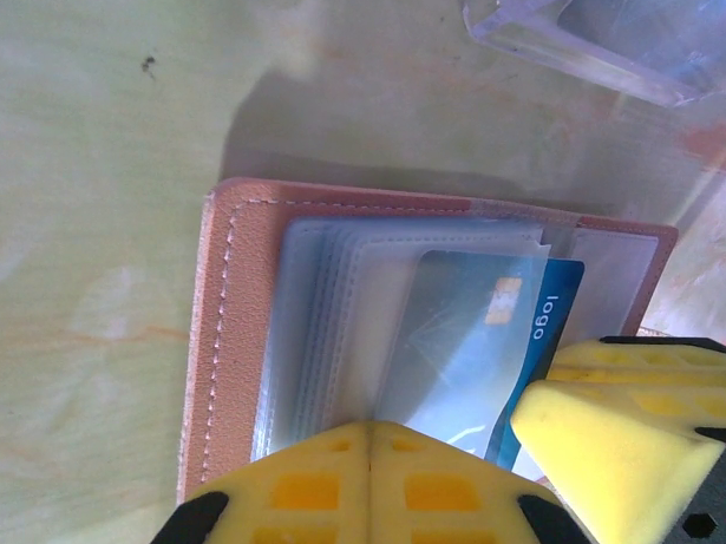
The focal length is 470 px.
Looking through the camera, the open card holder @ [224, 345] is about 3.0 inches away.
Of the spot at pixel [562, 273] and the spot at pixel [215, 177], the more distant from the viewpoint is the spot at pixel [562, 273].
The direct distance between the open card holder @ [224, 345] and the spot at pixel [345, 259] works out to 1.0 inches.
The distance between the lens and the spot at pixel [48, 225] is 2.3 inches.
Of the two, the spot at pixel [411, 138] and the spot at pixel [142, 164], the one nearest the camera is the spot at pixel [142, 164].
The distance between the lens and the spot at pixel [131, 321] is 2.7 inches.
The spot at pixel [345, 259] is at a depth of 2.9 inches.
